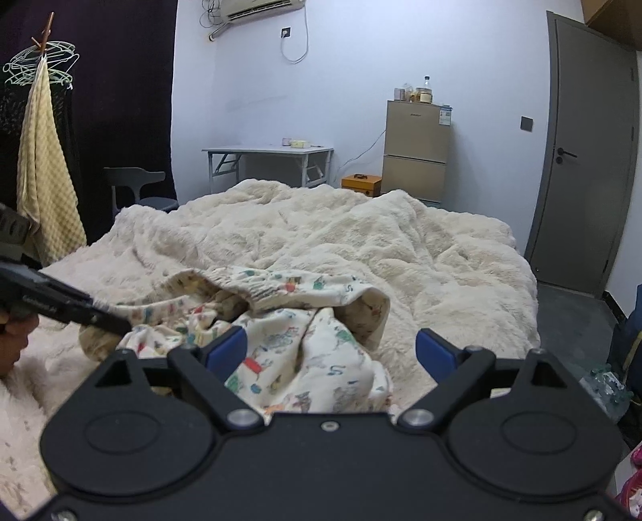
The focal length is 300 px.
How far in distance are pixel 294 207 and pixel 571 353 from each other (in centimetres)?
162.2

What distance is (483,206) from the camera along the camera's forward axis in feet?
6.186

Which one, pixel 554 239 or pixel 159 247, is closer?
pixel 159 247

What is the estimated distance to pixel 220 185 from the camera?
251.6 centimetres

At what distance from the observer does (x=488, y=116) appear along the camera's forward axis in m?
1.650

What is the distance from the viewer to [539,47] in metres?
1.257

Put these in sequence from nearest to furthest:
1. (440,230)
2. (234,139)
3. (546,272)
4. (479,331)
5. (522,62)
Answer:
(479,331) < (440,230) < (522,62) < (546,272) < (234,139)

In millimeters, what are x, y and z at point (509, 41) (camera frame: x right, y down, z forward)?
(1236, -1522, 1348)

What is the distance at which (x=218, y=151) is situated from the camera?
2.261 metres

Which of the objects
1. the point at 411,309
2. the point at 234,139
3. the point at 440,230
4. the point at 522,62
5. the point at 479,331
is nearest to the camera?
the point at 479,331

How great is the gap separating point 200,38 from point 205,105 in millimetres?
715

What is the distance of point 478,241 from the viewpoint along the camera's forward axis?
0.811 m

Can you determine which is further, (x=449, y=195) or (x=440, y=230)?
(x=449, y=195)

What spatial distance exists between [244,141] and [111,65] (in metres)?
1.450

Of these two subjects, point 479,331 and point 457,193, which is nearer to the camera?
point 479,331

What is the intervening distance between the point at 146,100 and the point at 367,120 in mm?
1691

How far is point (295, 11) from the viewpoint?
1.867 metres

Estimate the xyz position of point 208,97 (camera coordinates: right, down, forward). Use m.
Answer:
(-1.184, -1.578, 2.373)

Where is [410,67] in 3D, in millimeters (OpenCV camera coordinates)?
(566, -1387, 1740)

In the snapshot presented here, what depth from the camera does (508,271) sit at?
0.658 m

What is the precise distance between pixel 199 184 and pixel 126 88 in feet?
4.061

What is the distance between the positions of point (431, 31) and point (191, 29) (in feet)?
6.844

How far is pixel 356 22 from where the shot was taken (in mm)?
1741
